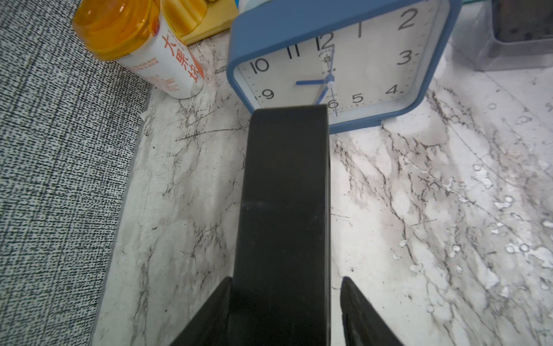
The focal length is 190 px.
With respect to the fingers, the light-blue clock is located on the right.
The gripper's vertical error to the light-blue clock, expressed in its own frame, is 9.7 cm up.
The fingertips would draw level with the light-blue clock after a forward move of 8.4 cm.
